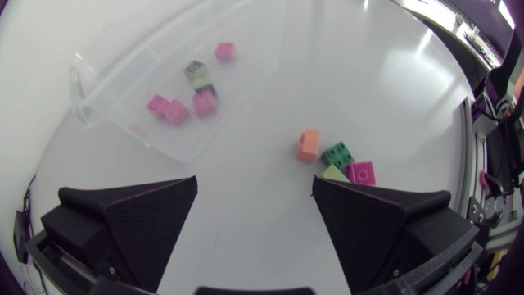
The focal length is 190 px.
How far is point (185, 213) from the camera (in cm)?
8.8
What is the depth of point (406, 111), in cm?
25.1
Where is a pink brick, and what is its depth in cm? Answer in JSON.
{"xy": [361, 173], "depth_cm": 20.1}
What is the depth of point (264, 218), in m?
0.206
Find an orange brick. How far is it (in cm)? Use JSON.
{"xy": [309, 136], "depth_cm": 21.6}
